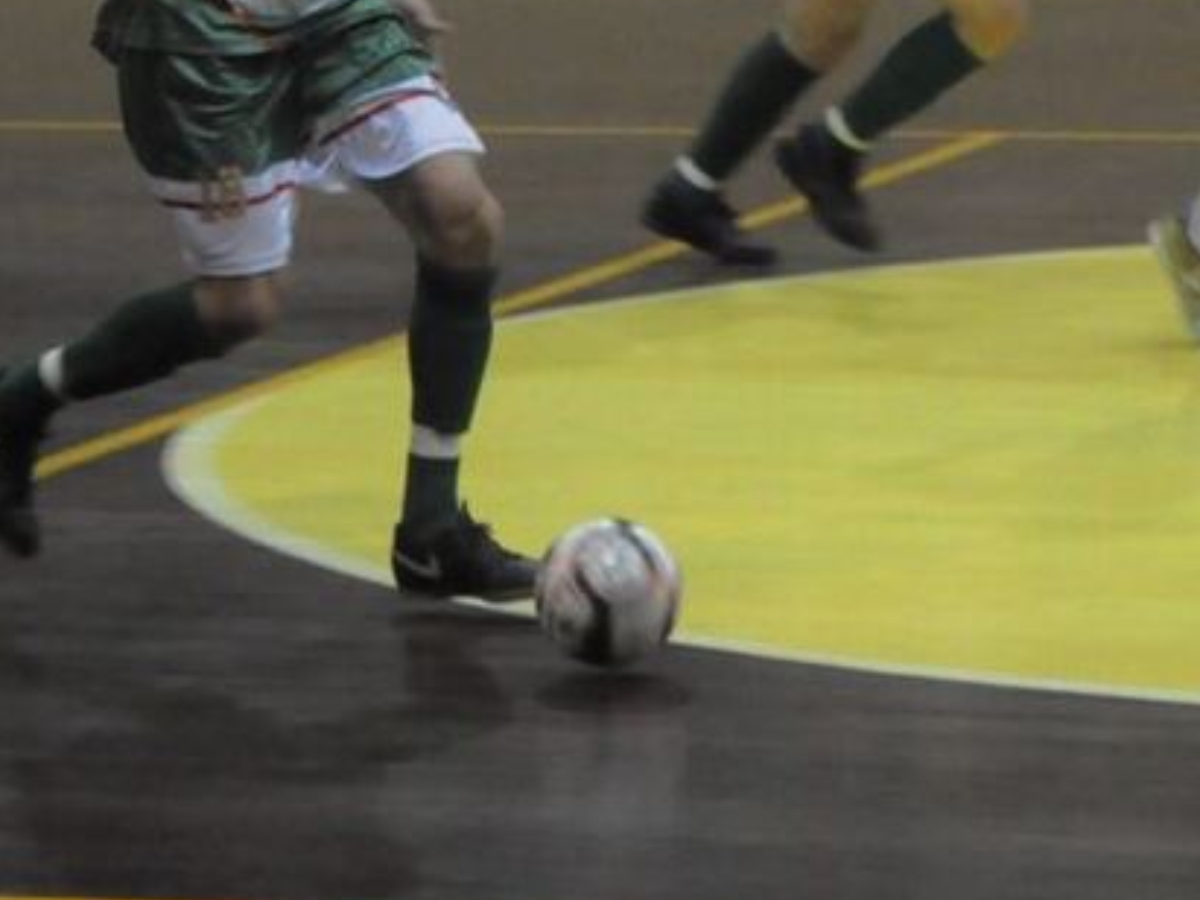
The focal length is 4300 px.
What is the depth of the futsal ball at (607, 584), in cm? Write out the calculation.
Edge pixels: (607, 517), (607, 668)
True size ≈ 22.8 cm
Apparent size = 668 - 517 = 151 px
Depth = focal length · true size / apparent size = 4300 · 22.8 / 151 = 649.3 cm
